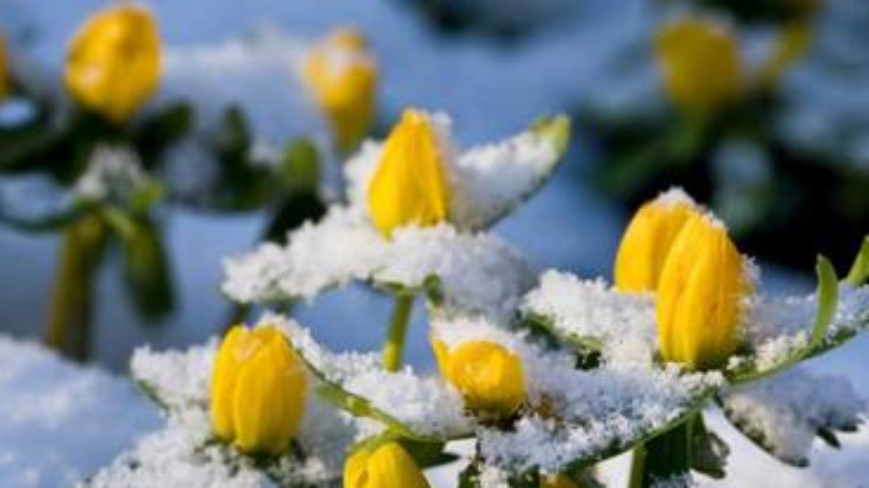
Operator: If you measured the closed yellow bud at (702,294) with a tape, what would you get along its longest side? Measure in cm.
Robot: 1.7 cm.
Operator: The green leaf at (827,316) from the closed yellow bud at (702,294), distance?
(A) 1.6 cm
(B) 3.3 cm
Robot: A
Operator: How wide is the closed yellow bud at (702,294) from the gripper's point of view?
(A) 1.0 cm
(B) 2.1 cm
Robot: A
